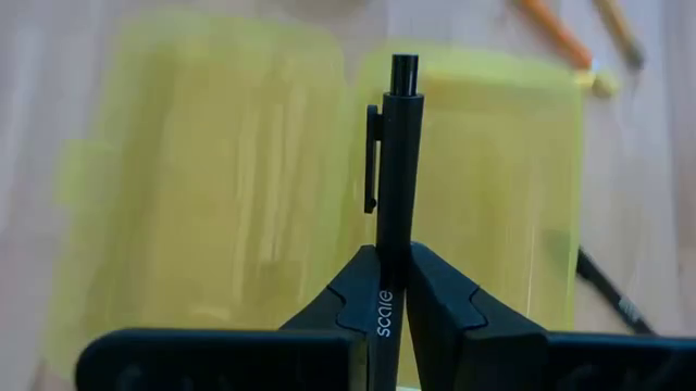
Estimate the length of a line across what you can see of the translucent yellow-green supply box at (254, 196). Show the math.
Real span ≈ 34.7 cm
Edges: (60, 194), (579, 201)
Span in pixels = √((579 − 60)² + (201 − 194)²) = 519 px
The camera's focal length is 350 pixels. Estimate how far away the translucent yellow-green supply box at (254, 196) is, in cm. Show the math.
Distance = focal length × real span / span in pixels = 350 × 34.7 / 519 = 23.4 cm
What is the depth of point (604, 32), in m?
0.283
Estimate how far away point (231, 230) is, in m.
0.221
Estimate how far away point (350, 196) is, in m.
0.232
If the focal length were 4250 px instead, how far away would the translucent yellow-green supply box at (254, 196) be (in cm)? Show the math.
Distance = focal length × real span / span in pixels = 4250 × 34.7 / 519 = 284.2 cm
